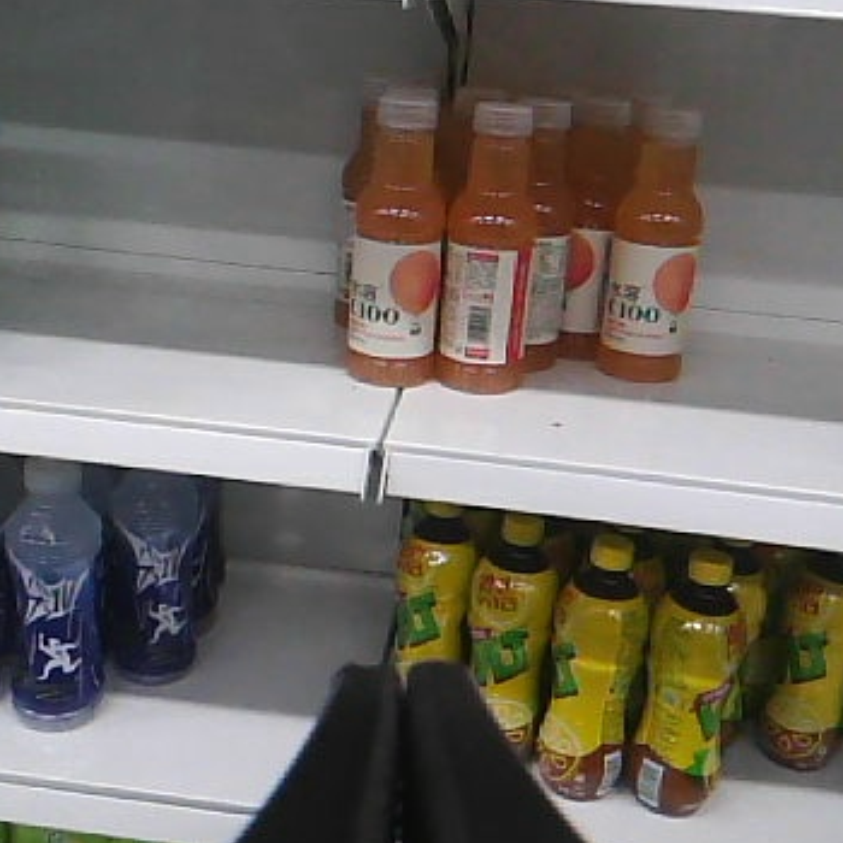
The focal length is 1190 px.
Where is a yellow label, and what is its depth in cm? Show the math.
Position in the image: (511, 600)
Edges: (474, 647), (543, 658)
Apparent size = sqrt((543 - 474)^2 + (658 - 647)^2) = 70 px
Real size ≈ 5.2 cm
Distance = focal length * real size / apparent size = 1190 * 5.2 / 70 = 88.4 cm
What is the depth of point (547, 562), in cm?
88.4
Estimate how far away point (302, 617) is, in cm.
111.9
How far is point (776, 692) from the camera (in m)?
0.941
